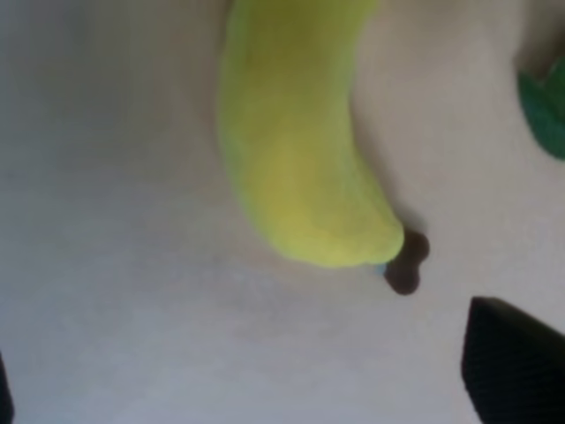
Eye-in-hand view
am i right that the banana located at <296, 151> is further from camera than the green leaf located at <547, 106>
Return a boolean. false
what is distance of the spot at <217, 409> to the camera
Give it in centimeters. about 25.9 centimetres
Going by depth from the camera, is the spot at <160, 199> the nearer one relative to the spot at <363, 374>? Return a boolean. true
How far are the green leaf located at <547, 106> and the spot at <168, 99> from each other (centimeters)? about 15.3 centimetres
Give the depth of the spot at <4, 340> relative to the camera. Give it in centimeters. about 23.8 centimetres
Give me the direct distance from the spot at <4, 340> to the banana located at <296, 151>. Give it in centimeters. about 15.8 centimetres
